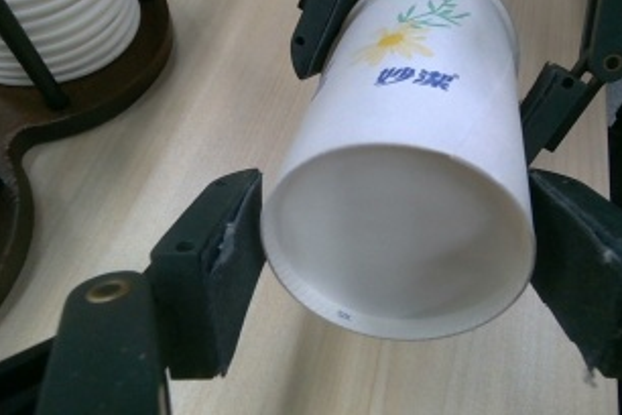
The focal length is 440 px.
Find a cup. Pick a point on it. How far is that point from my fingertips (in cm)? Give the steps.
Where the fingertips would meet: at (387, 200), depth ≈ 11.4 cm
Cup: at (395, 226), depth ≈ 8.5 cm
Forward = object depth - fingertip depth = 8.5 - 11.4 = -2.9 cm
Right of the fingertips ≈ -0.1 cm
Down from the fingertips ≈ 0.3 cm
Distance = sqrt(forward^2 + right^2 + down^2) = sqrt((-2.9)^2 + (-0.1)^2 + 0.3^2) = 2.9 cm
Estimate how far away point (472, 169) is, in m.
0.074
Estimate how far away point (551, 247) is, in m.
0.082
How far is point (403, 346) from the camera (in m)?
0.156
